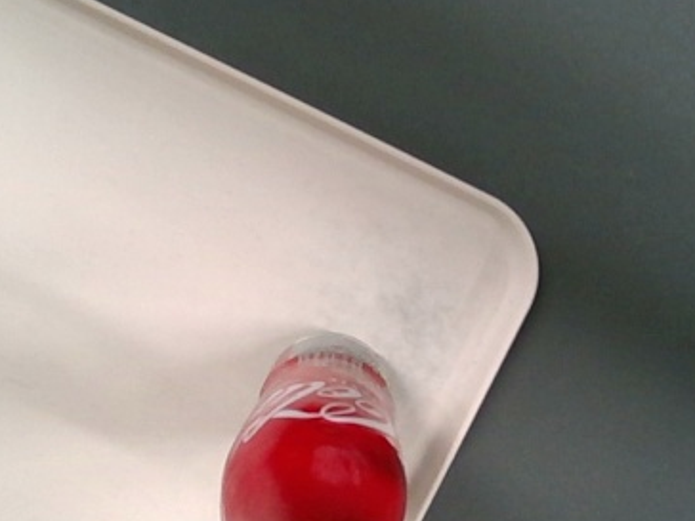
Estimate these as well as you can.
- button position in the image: Not visible
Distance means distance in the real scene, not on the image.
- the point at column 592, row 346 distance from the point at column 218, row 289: 166 millimeters
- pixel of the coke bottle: column 310, row 478
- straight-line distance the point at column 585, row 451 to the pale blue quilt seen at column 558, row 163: Not in view
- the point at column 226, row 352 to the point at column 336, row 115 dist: 113 millimeters
